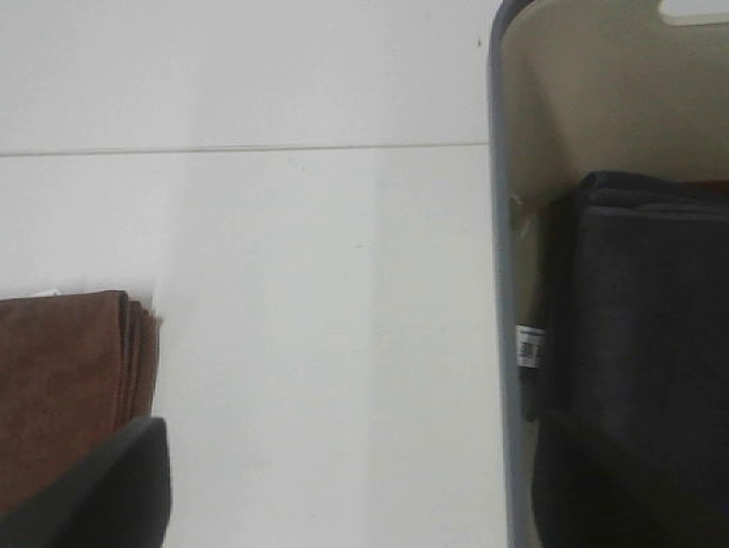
**Is the gripper more to the left than the dark folded cloth @ (661, 315) is? Answer yes or no.**
yes

**How far does the TCP still need to travel forward to reach the level of the dark folded cloth @ (661, 315), in m?**
0.254m

